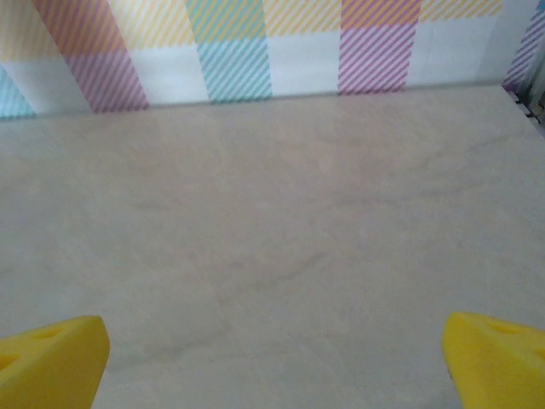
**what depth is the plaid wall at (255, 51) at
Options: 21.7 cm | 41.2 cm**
41.2 cm

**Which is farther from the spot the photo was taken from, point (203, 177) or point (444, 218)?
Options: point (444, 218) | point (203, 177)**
point (203, 177)

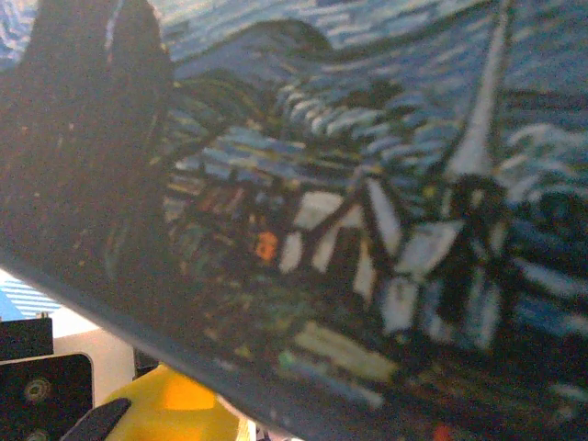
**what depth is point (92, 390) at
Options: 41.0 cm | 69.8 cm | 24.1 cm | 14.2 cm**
14.2 cm

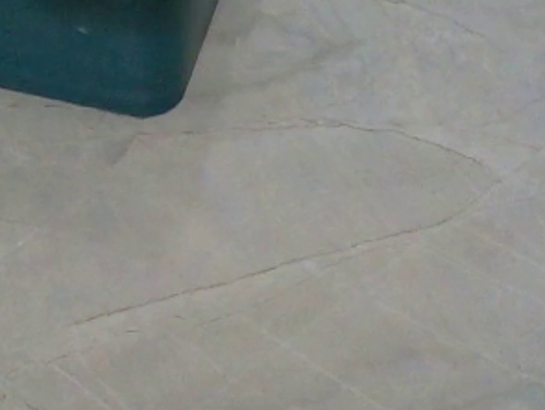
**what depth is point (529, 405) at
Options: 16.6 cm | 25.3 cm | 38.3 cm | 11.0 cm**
16.6 cm

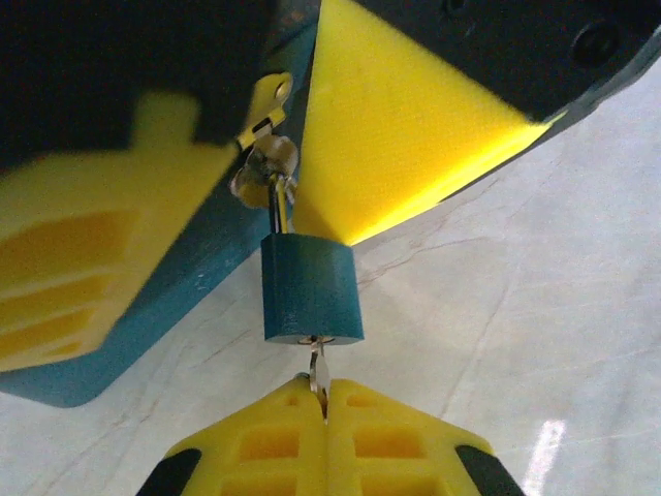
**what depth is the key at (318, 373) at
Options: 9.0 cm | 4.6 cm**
9.0 cm

